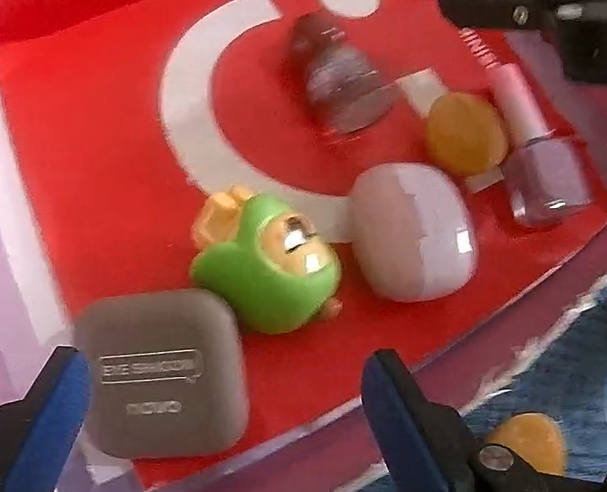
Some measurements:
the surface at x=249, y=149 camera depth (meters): 0.214
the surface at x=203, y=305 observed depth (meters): 0.157
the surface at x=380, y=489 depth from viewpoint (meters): 0.173
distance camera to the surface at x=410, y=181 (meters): 0.194
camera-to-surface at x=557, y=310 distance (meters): 0.166
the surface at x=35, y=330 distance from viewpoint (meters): 0.170
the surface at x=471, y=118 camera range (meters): 0.226
